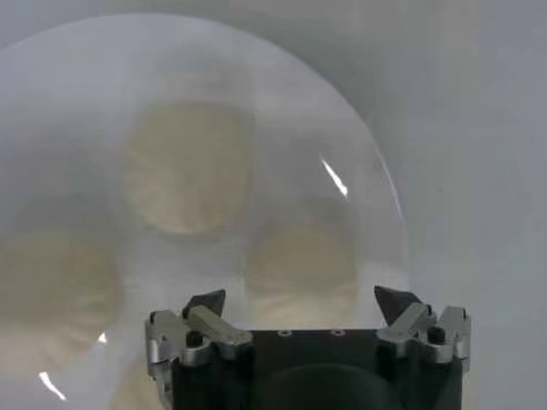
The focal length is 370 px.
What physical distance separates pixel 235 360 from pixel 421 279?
0.20m

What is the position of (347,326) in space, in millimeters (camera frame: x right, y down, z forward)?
(54, 90, 266)

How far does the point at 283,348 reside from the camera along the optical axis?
154 millimetres

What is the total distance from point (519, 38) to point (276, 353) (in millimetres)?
337

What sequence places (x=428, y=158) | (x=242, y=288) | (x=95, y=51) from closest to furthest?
(x=95, y=51), (x=242, y=288), (x=428, y=158)

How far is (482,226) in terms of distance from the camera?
1.011 ft

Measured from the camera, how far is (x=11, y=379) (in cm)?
22.2

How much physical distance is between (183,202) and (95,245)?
2.37 inches

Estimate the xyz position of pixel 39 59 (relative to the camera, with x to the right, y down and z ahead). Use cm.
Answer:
(-12.8, -8.0, 20.6)

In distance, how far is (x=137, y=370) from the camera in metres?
0.24

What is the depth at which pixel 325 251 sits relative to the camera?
26.4 cm

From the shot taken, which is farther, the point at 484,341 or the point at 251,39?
the point at 484,341

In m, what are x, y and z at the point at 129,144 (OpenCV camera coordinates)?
(-0.090, -0.038, 0.234)

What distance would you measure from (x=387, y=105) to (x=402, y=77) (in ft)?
0.09

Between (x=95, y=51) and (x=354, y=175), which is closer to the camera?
(x=95, y=51)

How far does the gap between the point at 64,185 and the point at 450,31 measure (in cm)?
30.9

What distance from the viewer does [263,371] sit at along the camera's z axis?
0.14 metres

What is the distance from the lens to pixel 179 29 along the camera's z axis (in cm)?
22.0

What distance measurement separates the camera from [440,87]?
295 mm

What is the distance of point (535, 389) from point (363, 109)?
30.5 cm

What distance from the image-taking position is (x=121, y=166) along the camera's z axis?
0.23 meters

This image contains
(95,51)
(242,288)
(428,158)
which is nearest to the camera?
(95,51)

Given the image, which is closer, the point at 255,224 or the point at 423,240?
the point at 255,224
